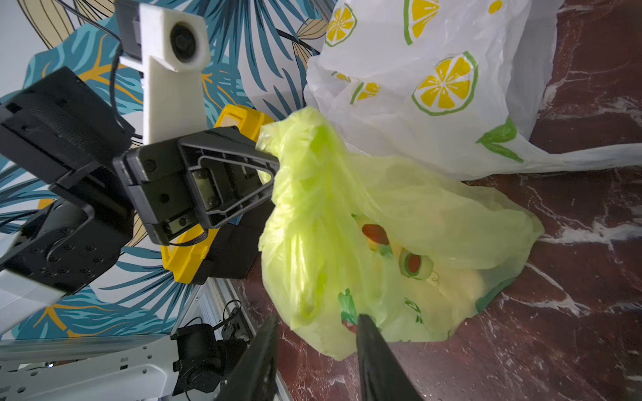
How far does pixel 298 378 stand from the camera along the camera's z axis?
37.8cm

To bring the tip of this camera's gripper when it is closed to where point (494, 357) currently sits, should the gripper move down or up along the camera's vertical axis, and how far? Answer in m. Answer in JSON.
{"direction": "down", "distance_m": 0.108}

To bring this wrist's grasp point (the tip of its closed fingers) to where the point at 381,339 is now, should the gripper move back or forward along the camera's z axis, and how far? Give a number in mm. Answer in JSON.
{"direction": "back", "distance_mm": 18}

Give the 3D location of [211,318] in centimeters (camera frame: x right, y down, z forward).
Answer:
(-27.5, 29.8, 59.3)

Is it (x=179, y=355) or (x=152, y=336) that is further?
(x=152, y=336)

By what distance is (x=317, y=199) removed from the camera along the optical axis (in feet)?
0.359

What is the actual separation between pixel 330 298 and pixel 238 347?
42.0 centimetres

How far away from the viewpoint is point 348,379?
32.6cm

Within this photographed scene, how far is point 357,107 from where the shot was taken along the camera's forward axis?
0.347m

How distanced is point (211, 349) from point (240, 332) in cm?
12.8

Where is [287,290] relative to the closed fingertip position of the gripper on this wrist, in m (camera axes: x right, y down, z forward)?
(-0.015, -0.008, 0.015)

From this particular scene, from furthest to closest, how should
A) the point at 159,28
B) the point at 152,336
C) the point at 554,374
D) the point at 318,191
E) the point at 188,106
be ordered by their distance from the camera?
the point at 152,336
the point at 554,374
the point at 188,106
the point at 159,28
the point at 318,191

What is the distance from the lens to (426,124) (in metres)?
0.257

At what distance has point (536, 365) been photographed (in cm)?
21.9

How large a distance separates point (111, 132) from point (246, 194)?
0.128 meters

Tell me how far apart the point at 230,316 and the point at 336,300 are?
0.473m

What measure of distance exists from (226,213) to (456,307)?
8.39 inches

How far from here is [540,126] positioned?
276 mm

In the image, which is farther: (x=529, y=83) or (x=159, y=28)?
(x=529, y=83)

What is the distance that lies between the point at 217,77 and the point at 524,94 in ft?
1.880

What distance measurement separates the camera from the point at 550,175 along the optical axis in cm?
25.5

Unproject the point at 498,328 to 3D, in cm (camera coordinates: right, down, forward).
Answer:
(19.8, 13.3, 24.3)

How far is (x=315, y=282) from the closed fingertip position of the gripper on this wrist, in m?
0.017

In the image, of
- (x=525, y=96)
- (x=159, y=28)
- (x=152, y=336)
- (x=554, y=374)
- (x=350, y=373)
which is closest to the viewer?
(x=159, y=28)

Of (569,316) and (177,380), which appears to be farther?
(177,380)

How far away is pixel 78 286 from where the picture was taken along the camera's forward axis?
20.4 centimetres

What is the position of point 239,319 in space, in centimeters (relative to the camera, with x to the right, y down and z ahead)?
(-17.3, 25.9, 51.1)
